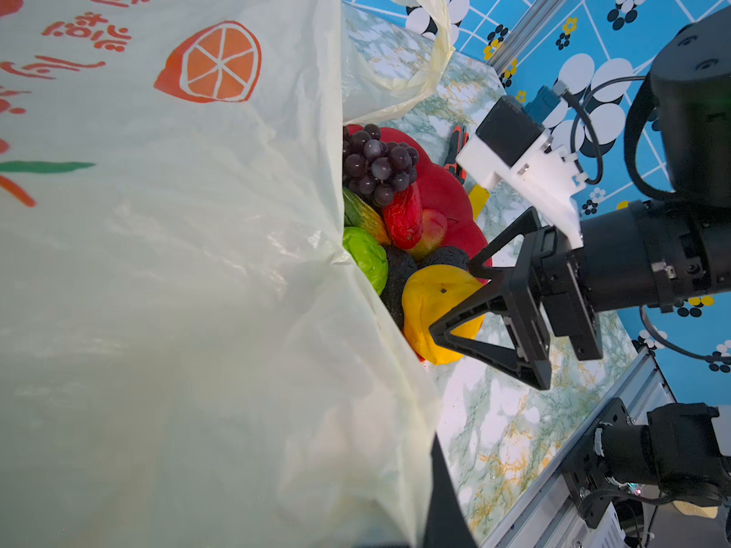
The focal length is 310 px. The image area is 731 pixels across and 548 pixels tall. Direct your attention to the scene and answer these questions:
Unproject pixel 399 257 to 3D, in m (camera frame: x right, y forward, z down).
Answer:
(0.036, 0.292, -0.016)

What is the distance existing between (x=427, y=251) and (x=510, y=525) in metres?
0.277

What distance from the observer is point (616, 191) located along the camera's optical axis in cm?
56.5

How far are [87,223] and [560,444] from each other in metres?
0.486

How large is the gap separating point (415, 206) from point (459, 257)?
77 millimetres

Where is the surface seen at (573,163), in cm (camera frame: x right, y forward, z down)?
(11.5, 15.1, -5.7)

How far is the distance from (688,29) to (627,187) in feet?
1.941

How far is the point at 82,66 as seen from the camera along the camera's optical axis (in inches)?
5.39

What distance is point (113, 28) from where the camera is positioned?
0.151 meters

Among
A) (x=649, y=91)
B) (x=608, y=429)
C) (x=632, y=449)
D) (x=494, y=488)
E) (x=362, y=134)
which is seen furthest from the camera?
(x=608, y=429)

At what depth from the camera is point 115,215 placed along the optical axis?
9.4 cm

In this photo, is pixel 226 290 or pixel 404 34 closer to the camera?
pixel 226 290

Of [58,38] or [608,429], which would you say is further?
[608,429]

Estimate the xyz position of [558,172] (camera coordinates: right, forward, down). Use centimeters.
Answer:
(10.8, 15.4, -5.3)

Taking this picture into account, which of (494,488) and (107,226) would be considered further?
(494,488)

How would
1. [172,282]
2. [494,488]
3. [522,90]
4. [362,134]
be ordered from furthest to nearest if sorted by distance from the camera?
[522,90], [494,488], [362,134], [172,282]

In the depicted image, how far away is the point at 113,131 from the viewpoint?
0.389 ft

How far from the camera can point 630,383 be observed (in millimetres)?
495

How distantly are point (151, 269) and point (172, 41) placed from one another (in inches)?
4.56

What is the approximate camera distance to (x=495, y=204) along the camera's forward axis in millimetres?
497

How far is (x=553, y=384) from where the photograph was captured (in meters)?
0.410

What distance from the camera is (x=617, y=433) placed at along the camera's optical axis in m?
0.375

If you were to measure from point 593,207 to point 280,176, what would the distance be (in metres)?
0.738
